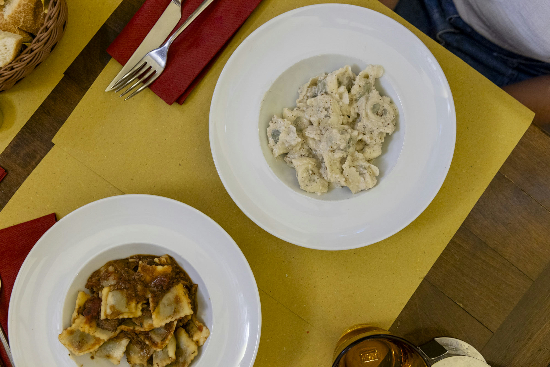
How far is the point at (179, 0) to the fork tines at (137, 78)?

100 mm

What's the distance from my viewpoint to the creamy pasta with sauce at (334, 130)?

433 mm

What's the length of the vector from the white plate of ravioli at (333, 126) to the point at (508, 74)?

250 mm

